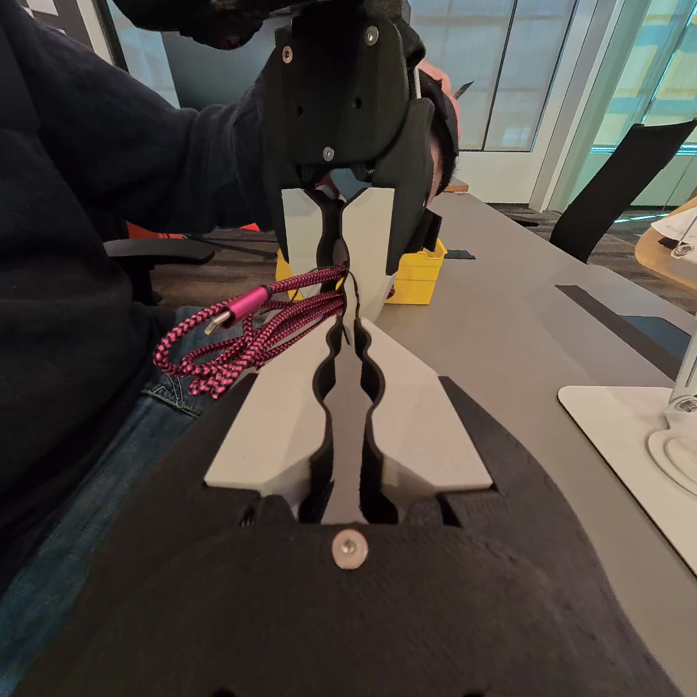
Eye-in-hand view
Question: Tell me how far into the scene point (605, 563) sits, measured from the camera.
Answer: 0.22 m

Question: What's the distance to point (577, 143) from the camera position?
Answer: 4.03 m

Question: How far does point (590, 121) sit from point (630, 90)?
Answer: 0.66 m

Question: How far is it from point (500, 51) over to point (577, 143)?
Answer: 1.59 m

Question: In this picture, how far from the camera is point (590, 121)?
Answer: 3.87 m

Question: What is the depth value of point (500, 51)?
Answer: 3.78 m

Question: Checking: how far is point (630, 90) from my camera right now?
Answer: 3.86 m

